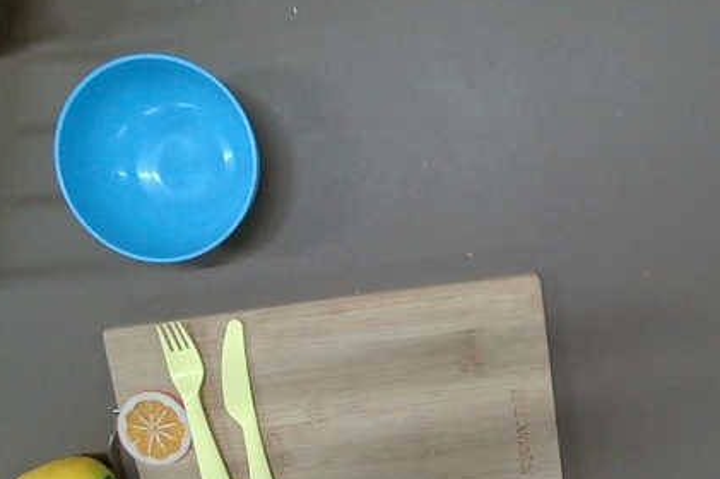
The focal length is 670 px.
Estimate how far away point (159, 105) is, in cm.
46.0
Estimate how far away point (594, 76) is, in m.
0.476
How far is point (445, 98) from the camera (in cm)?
48.0
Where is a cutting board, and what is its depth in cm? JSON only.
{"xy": [399, 430], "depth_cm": 50.5}
